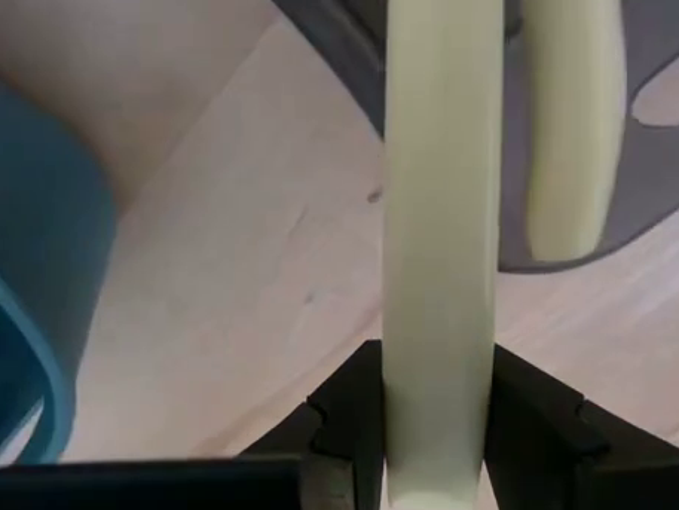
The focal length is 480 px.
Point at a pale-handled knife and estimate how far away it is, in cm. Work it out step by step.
Pixel: (440, 253)
Edges: (384, 258), (497, 259)
Size in pixels = sqrt((497 - 384)**2 + (259 - 258)**2) = 113 px
Physical size ~ 1.9 cm
Depth = focal length * physical size / size in pixels = 480 * 1.9 / 113 = 8.1 cm
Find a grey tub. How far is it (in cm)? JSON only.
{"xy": [675, 118], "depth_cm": 16.1}
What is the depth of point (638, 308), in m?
0.21
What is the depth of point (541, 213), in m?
0.11
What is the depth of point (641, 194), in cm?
17.8
